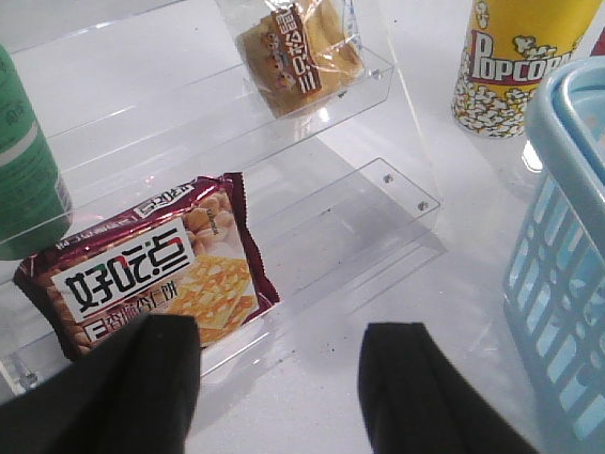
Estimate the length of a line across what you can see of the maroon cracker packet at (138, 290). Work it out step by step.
Actual span ~ 13.5 cm
Edges: (55, 330), (252, 237)
Span in pixels = sqrt((252 - 55)**2 + (330 - 237)**2) = 218 px
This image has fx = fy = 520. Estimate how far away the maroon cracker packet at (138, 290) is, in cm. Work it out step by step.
Depth = focal length * actual span / span in pixels = 520 * 13.5 / 218 = 32.2 cm
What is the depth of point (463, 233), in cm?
47.5
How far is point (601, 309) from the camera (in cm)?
28.6
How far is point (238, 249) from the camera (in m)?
0.36
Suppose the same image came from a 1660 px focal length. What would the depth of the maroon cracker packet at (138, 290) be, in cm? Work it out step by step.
Depth = focal length * actual span / span in pixels = 1660 * 13.5 / 218 = 102.8 cm
